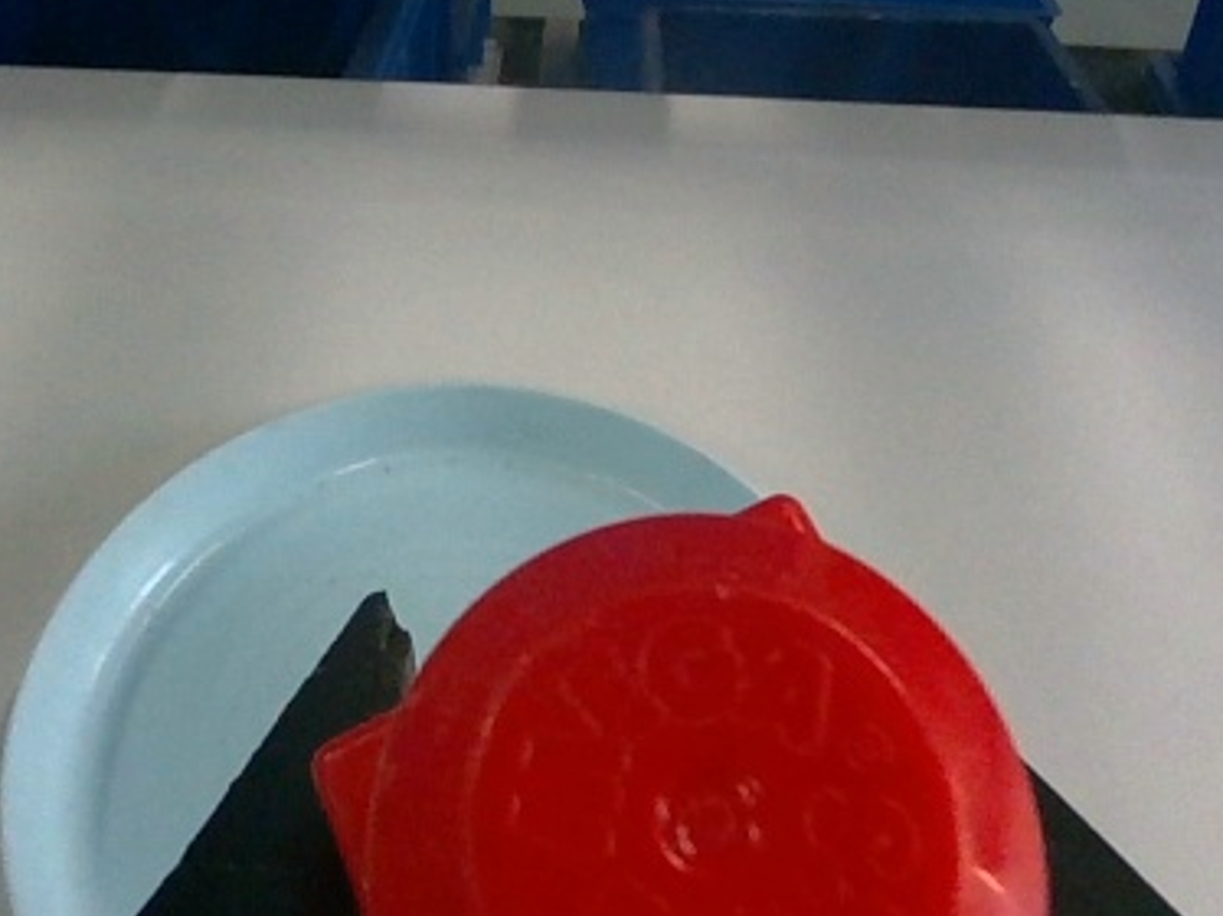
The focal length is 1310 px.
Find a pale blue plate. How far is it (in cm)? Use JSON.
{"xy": [410, 495], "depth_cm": 33.0}
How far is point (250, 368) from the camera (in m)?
0.373
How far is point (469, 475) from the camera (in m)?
0.333
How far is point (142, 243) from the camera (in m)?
0.413
